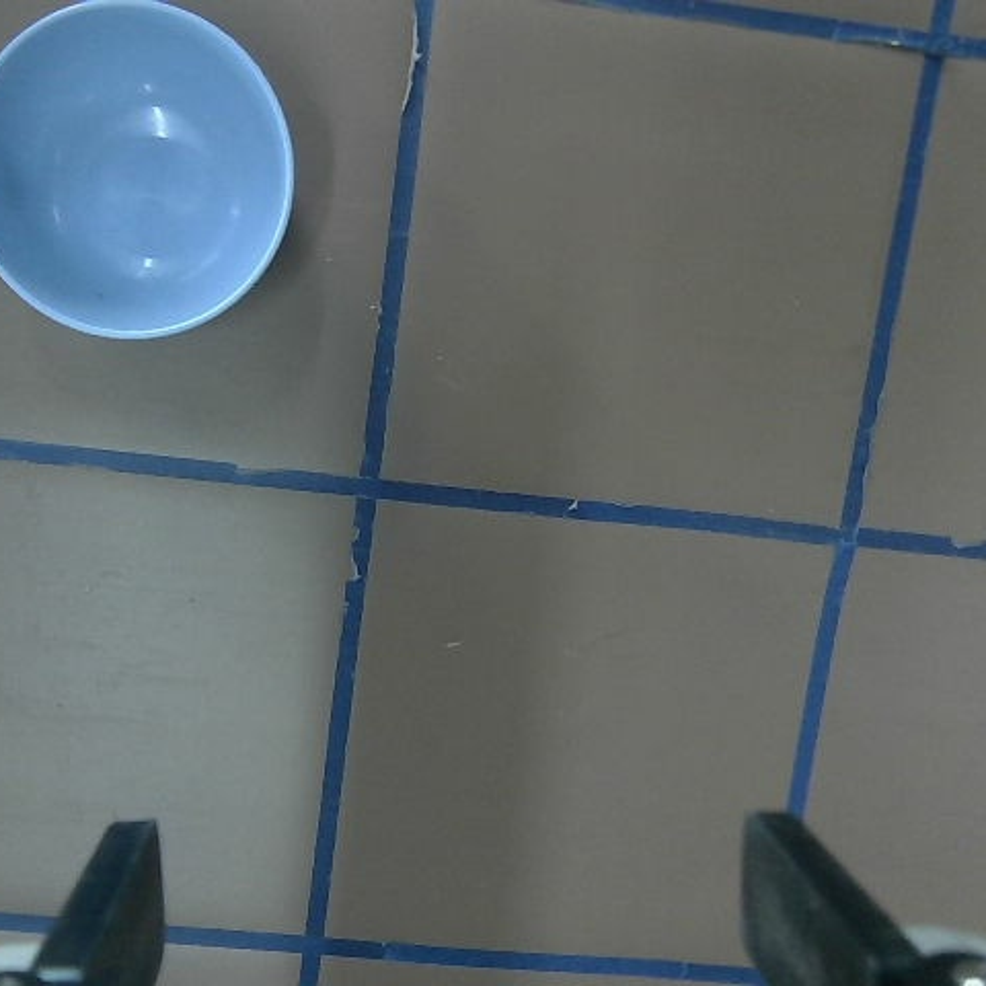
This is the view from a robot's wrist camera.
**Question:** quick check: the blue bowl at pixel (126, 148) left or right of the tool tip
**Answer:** left

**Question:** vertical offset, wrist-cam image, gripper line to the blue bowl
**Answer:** up 18cm

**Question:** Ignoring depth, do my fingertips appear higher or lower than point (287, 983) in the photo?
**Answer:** higher

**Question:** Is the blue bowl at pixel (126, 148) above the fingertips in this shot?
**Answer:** yes

